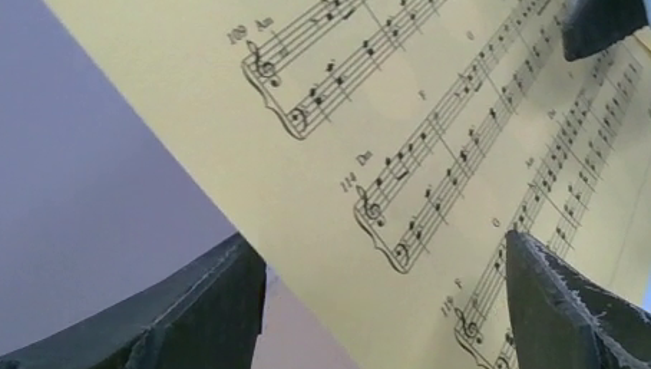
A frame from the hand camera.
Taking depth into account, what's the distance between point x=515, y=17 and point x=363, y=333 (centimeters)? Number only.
12
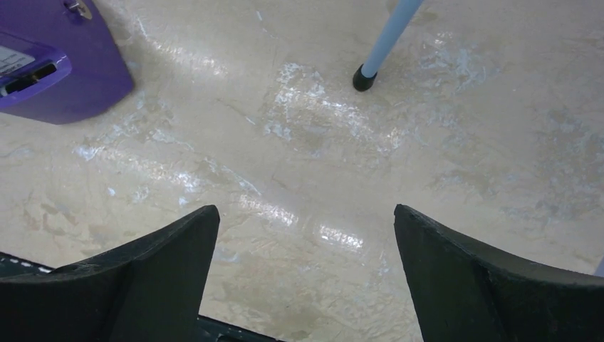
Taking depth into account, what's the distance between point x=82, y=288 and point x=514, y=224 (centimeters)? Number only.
37
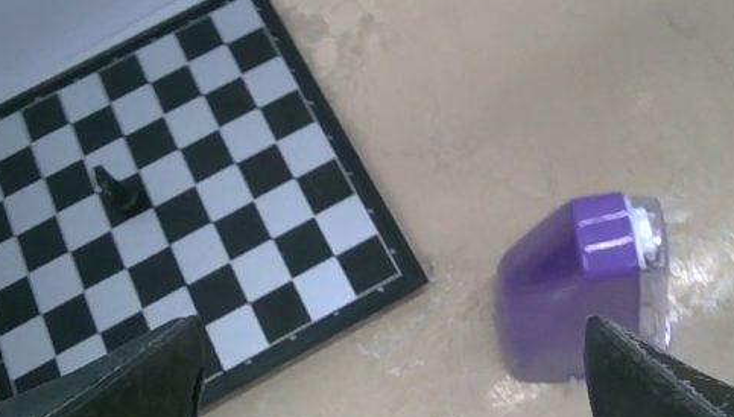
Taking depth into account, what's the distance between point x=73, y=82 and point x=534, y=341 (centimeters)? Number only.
44
